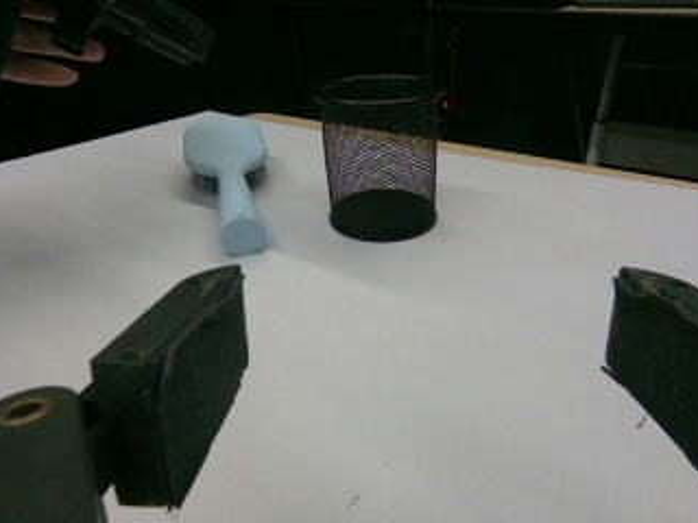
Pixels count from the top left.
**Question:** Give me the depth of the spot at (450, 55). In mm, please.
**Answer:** 1849 mm

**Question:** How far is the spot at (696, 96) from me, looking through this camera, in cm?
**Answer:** 146.2 cm

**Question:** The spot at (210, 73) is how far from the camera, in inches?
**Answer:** 60.1 in

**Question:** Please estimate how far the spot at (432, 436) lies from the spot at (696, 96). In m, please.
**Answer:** 1.793 m

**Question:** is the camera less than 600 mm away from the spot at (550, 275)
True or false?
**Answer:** True

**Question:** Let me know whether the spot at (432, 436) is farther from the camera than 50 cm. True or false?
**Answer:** False

